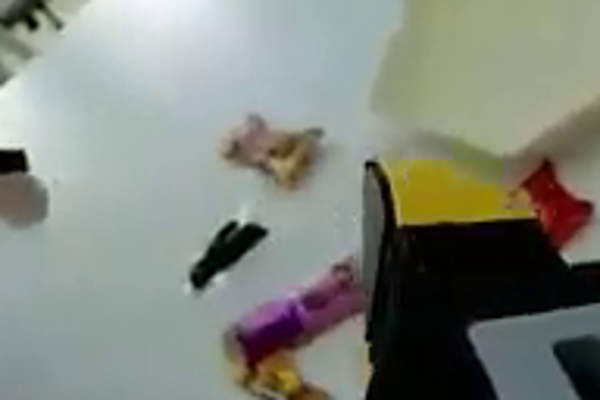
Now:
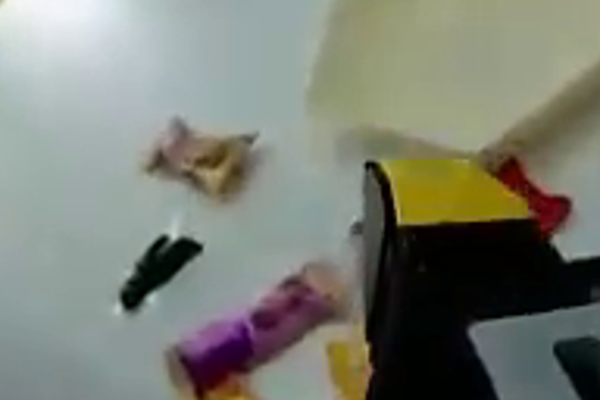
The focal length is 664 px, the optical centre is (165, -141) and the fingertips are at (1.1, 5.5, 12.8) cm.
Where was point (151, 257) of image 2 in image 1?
[220, 241]
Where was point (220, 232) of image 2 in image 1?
[285, 219]
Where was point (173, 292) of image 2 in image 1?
[238, 273]
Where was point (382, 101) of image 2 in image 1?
[438, 102]
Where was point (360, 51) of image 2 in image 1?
[422, 54]
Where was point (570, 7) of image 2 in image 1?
out of view
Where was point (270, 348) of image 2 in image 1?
[318, 326]
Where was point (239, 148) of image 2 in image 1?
[307, 141]
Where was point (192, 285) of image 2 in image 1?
[255, 268]
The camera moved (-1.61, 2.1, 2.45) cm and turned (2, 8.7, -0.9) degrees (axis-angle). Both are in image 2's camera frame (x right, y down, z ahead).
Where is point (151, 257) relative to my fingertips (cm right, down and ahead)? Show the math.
In image 1: (220, 241)
Lens distortion: too large to triangulate
Depth by eye ~ 30.5 cm
Right of the camera ~ -0.7 cm
Down from the camera ~ 21.0 cm
Offset = (right, down, depth) - fingertips = (-0.7, 21.0, 30.5) - (1.1, 5.5, 12.8) = (-1.8, 15.5, 17.7) cm
If I closed now, would that point be between the fingertips? no
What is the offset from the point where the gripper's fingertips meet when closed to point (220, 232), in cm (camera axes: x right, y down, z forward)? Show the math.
In image 1: (285, 219)
Lens distortion: too large to triangulate
Depth by eye ~ 31.0 cm
Right of the camera ~ 2.9 cm
Down from the camera ~ 19.7 cm
Offset = (right, down, depth) - fingertips = (2.9, 19.7, 31.0) - (1.1, 5.5, 12.8) = (1.8, 14.2, 18.2) cm
If I closed now, would that point be between the fingertips? no
